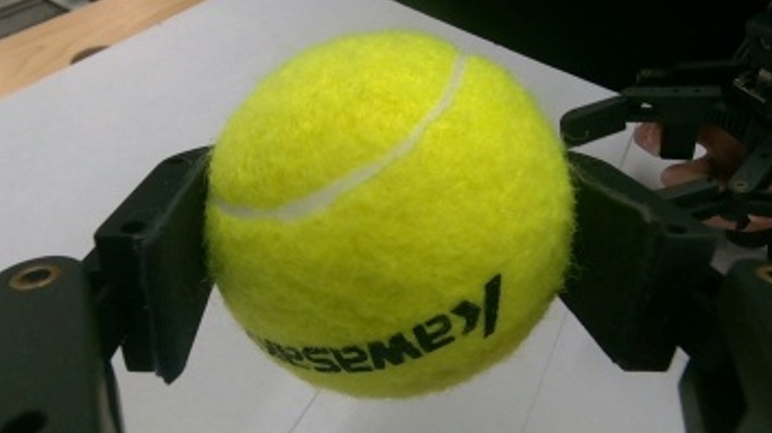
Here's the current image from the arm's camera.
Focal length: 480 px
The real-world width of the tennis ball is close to 68 millimetres.
